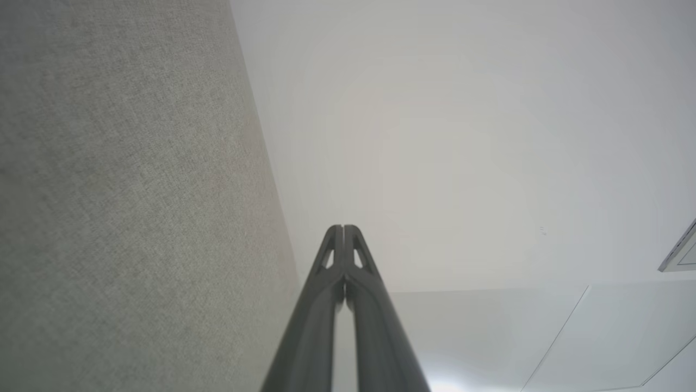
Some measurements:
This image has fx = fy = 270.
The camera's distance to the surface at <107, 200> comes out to 14 cm.
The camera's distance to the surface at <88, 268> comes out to 13 cm.
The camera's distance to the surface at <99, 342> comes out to 13 cm.
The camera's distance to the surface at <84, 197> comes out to 13 cm.
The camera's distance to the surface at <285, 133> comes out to 56 cm.
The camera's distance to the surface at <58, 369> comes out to 11 cm.
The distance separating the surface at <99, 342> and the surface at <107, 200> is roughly 7 cm.
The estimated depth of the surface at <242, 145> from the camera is 31 cm.
